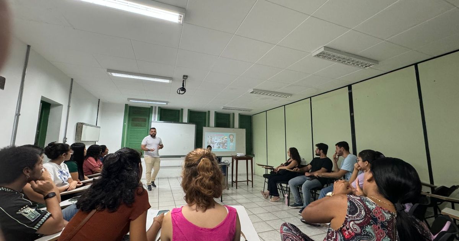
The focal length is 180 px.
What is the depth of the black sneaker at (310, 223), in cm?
284.0
